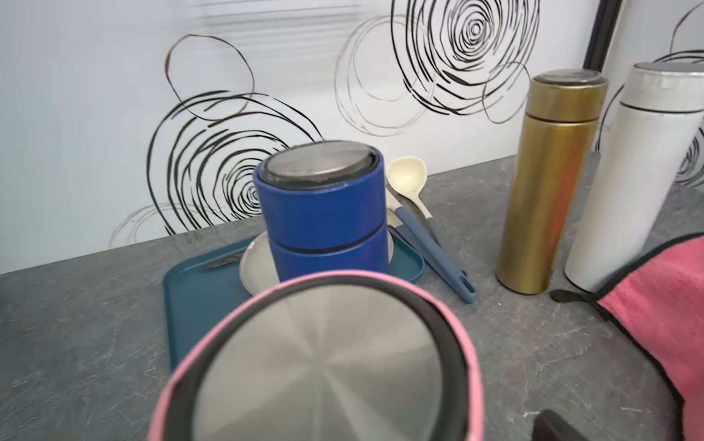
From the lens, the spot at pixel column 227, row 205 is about 24 in away.
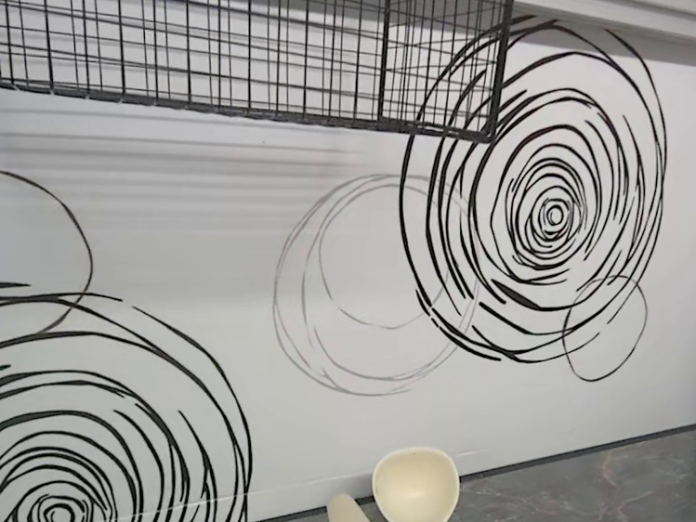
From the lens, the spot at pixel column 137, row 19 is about 18 in away.
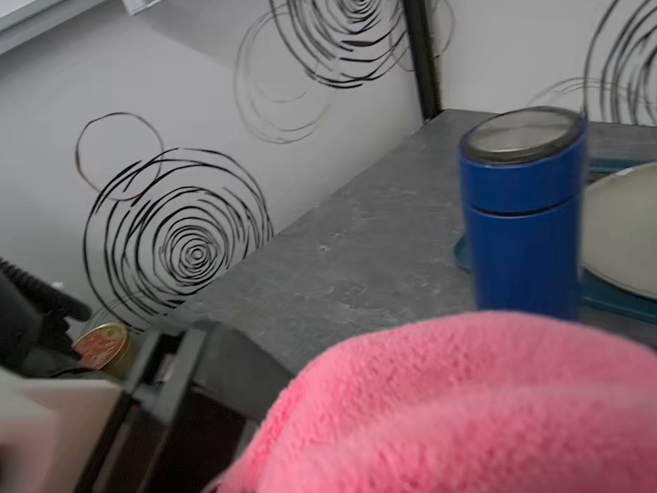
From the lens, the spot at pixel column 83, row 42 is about 21 in away.
